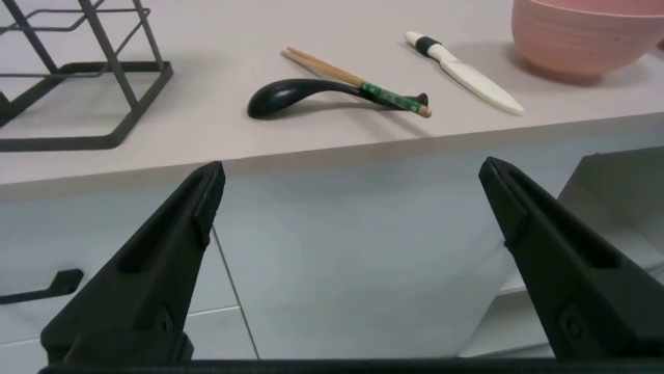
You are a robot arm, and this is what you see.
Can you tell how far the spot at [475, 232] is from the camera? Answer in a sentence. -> The spot at [475, 232] appears at a camera distance of 41.6 centimetres.
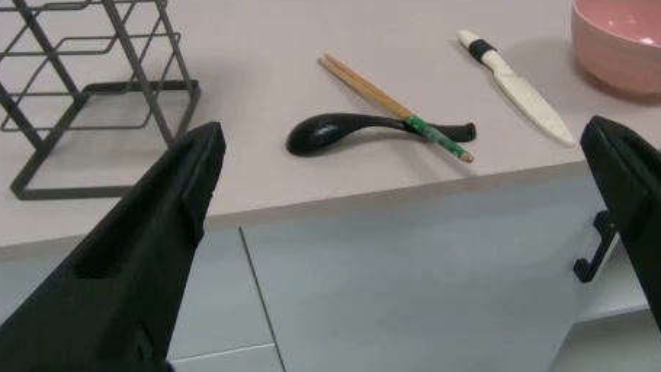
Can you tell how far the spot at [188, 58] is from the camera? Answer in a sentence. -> The spot at [188, 58] appears at a camera distance of 55.1 centimetres.
